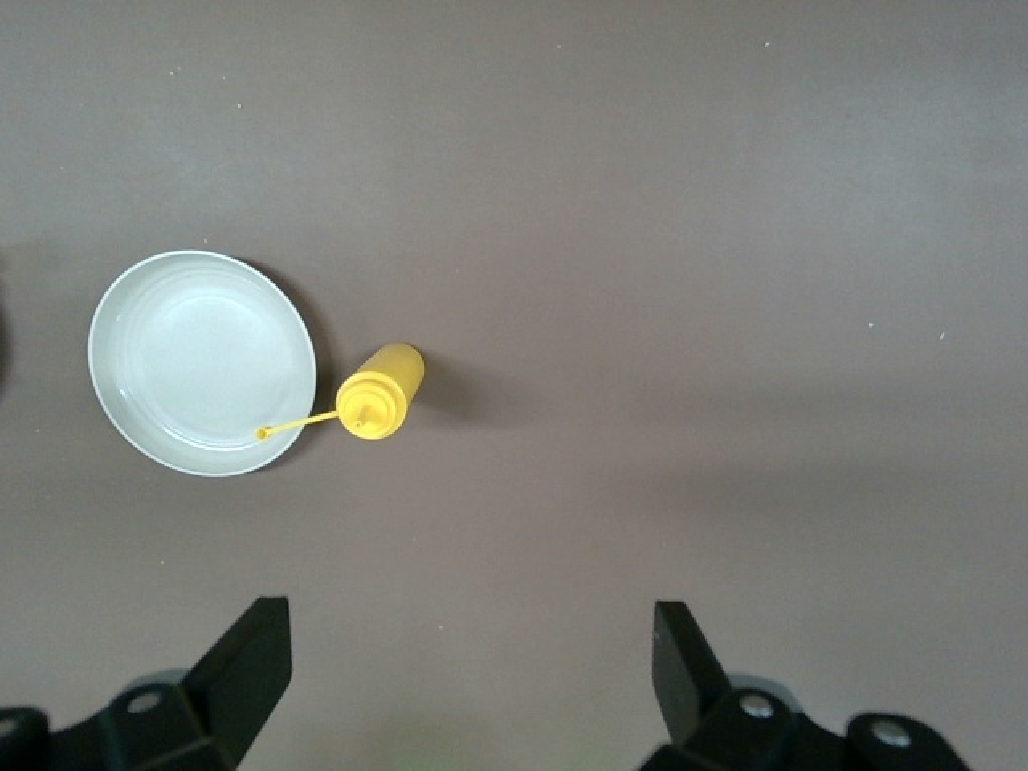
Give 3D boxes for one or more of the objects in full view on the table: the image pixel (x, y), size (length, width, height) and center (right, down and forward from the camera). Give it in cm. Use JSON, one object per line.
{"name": "yellow squeeze bottle", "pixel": [373, 402], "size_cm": [4.7, 4.5, 15.5], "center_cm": [-9.0, -0.4, 47.8]}
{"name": "white plate", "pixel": [191, 352], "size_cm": [19.2, 19.0, 2.1], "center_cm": [-27.2, -1.8, 54.8]}

